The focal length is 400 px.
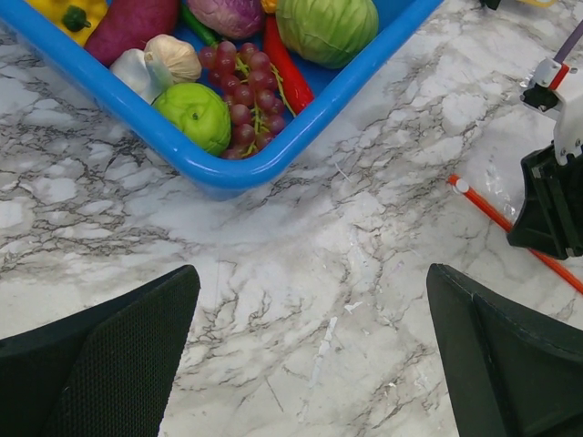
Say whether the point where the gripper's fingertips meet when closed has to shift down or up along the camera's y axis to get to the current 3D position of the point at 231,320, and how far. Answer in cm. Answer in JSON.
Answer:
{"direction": "down", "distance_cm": 6.4}

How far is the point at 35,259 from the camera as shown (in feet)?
1.059

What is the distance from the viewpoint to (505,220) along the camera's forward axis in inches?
16.30

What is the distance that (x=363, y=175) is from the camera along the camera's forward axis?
401 millimetres

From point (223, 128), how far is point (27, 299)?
7.70 inches

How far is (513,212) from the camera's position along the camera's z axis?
1.384 feet

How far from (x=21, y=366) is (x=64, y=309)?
281 millimetres

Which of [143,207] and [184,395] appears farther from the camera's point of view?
[143,207]

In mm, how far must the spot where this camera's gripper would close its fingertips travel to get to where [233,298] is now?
204

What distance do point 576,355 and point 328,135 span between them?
1.196 feet

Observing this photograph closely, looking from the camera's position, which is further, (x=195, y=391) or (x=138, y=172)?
(x=138, y=172)

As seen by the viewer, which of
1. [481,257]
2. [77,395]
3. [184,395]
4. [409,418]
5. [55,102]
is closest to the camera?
[77,395]

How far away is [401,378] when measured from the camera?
342 millimetres

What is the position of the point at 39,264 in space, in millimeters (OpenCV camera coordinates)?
(-192, 36, 322)

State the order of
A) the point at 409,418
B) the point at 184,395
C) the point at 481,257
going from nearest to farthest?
the point at 184,395 → the point at 409,418 → the point at 481,257

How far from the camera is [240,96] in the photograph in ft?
1.173

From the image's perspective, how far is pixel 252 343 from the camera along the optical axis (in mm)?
330

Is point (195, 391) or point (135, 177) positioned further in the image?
point (135, 177)

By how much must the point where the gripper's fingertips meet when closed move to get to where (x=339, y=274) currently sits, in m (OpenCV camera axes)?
(0.037, 0.031, 0.214)

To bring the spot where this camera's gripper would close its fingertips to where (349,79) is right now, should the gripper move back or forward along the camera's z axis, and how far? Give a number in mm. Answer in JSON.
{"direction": "forward", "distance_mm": 127}

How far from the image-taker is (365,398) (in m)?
0.332

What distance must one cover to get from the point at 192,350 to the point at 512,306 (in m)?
0.276

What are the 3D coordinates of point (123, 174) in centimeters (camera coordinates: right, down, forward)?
(-14.4, -3.8, 35.6)

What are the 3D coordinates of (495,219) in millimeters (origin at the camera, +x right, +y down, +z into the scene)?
(224, 1, 413)

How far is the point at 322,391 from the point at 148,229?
0.200m

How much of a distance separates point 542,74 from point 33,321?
0.439 m

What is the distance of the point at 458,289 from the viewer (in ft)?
0.365
